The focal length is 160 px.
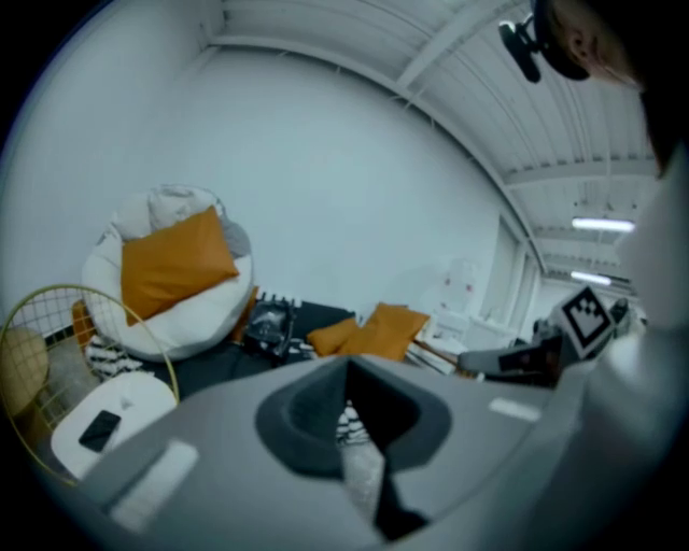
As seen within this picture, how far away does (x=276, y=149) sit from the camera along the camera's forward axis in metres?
0.889

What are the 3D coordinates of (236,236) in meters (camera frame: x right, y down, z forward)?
(-0.506, -0.186, 0.663)

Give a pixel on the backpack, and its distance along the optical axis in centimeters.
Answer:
(269, 324), 81.6 centimeters

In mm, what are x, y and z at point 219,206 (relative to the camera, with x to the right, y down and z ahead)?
(-638, -356, 664)

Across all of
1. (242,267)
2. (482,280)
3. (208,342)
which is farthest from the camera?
(482,280)

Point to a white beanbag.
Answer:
[194, 326]

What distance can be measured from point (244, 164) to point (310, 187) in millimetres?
476

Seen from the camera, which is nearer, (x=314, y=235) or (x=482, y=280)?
(x=314, y=235)

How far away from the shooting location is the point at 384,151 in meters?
1.144

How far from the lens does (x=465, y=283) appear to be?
1.209 meters

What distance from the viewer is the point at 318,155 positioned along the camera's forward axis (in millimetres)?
988

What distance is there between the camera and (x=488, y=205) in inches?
68.38

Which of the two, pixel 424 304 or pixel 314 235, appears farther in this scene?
pixel 424 304

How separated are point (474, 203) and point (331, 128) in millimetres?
1839

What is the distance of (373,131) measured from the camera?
42.77 inches

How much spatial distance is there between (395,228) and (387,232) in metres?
0.093

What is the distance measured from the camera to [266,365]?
0.683 m

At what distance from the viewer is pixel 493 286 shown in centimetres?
198.5

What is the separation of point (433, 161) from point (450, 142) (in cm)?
54.8
